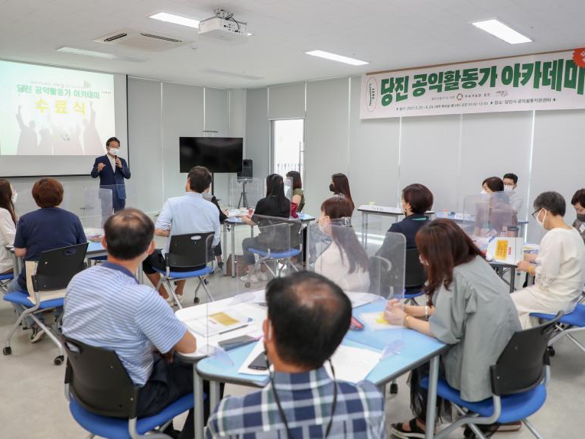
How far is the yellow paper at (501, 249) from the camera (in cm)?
372.9
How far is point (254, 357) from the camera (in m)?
1.828
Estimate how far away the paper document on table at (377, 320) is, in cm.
212.7
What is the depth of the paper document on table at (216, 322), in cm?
217.0
